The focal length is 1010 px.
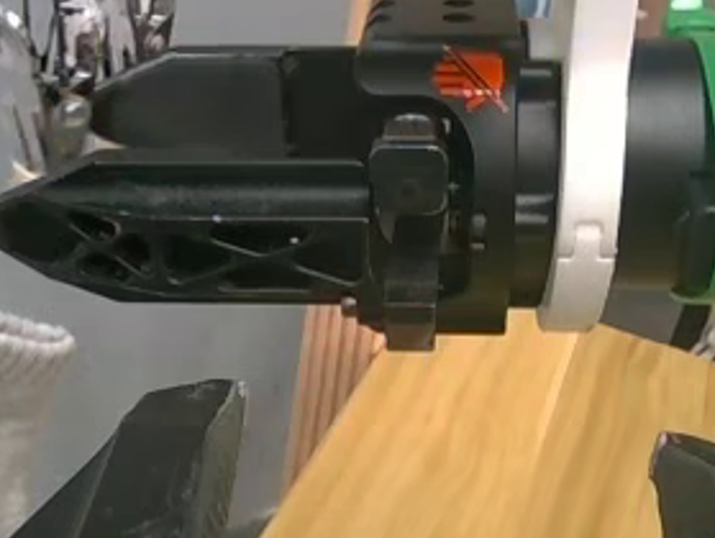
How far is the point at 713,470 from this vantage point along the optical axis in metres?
0.090

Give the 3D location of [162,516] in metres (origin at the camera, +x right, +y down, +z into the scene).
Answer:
(-0.014, 0.018, 0.070)

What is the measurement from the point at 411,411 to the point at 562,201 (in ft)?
1.317

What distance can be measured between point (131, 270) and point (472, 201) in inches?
2.32

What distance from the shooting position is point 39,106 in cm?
20.2

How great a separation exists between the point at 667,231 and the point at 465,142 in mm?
38

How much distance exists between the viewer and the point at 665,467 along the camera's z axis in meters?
0.101

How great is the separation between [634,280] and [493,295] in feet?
0.084

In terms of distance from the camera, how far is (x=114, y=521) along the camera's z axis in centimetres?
7.0

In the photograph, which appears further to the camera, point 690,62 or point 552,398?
point 552,398

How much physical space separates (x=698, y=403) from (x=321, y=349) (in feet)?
0.755

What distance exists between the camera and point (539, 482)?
19.70 inches

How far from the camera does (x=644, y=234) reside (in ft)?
0.557

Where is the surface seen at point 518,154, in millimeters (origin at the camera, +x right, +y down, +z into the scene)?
(26, -18, 167)

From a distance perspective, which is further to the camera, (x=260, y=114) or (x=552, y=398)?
(x=552, y=398)

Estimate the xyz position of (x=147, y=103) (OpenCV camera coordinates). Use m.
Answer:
(-0.041, -0.032, 0.200)

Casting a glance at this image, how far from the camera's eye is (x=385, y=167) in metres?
0.153

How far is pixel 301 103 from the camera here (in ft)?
0.640

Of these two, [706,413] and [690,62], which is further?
[706,413]

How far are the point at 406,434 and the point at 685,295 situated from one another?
374 millimetres

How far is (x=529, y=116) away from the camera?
0.548 ft
